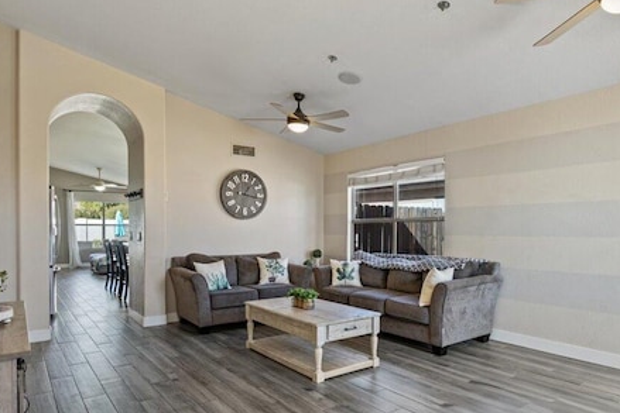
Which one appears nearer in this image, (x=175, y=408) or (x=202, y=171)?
(x=175, y=408)

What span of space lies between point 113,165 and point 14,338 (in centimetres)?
1001

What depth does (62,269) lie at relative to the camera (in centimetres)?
1264

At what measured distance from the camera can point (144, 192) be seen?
5449 millimetres

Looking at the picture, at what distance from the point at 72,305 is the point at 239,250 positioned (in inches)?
121

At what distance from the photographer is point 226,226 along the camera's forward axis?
6.25 metres

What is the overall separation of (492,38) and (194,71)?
10.9ft

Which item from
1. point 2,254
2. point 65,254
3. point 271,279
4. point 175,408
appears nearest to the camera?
point 175,408

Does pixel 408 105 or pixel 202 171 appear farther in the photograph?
pixel 202 171

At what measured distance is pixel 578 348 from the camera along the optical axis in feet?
12.2

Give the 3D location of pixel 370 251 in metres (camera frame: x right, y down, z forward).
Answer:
(1.00, 0.75, 6.38)

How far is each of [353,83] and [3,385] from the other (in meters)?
4.01

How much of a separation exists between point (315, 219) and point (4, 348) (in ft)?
18.5

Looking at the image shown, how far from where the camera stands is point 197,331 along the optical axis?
492cm

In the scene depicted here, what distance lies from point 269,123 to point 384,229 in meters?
2.43

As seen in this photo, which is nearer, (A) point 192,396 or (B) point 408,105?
(A) point 192,396

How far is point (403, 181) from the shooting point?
592 cm

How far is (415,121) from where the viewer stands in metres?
5.31

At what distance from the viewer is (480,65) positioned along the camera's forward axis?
3803 millimetres

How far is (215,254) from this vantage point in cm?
610

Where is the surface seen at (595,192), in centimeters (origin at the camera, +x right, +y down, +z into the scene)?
(279, -13, 374)

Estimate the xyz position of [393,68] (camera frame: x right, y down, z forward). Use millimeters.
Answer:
(856, -1376, 4141)

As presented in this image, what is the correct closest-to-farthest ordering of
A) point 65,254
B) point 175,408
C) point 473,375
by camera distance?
point 175,408, point 473,375, point 65,254
